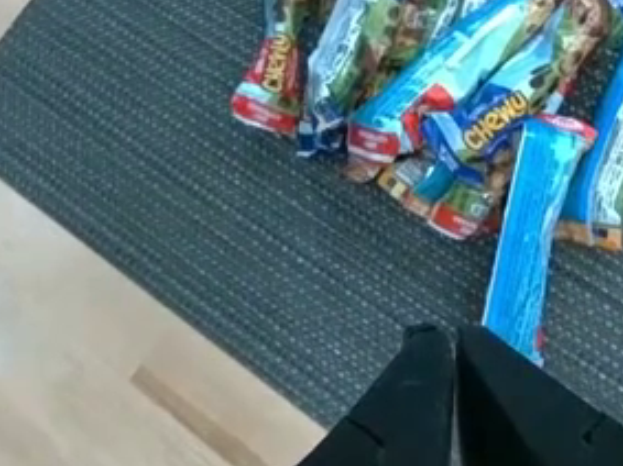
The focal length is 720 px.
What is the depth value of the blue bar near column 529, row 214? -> 317 mm
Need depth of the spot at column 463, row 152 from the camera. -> 324 mm
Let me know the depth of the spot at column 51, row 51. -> 454 mm
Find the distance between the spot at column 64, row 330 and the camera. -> 411 mm
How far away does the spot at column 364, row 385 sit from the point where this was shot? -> 357 mm
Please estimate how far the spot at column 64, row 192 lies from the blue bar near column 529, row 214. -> 264 mm
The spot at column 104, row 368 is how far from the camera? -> 399 mm
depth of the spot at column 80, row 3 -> 457 mm
